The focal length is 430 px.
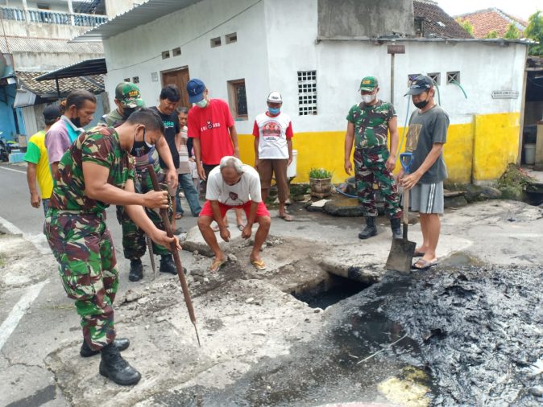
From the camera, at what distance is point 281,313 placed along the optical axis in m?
3.56

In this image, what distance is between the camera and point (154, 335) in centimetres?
326

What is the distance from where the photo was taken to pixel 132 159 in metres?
3.95

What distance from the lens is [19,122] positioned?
2105 centimetres

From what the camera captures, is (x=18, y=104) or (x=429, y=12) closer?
(x=429, y=12)

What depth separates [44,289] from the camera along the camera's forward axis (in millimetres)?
4223

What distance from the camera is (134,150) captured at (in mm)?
3979

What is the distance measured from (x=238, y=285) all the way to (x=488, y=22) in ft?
85.8

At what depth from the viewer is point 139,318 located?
11.6ft

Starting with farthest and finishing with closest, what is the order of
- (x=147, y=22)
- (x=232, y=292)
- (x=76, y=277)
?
(x=147, y=22), (x=232, y=292), (x=76, y=277)

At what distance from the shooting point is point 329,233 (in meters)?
5.77

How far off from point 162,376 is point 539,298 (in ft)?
9.85

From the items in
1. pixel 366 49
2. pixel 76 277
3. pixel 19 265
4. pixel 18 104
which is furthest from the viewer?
pixel 18 104

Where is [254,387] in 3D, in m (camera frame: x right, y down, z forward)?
(-0.11, 1.14, 2.67)

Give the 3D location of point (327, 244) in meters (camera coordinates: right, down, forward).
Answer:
(0.69, 0.50, 5.27)

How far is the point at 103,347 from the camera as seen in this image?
2.67m

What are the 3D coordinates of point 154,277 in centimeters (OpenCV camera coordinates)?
(-117, 74, 430)

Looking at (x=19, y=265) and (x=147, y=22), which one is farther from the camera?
(x=147, y=22)

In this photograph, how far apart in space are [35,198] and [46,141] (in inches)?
42.7

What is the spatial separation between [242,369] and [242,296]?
108 centimetres

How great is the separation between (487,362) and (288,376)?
1.28 metres

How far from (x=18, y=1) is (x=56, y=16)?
440 cm

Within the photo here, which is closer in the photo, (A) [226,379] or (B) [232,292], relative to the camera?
(A) [226,379]
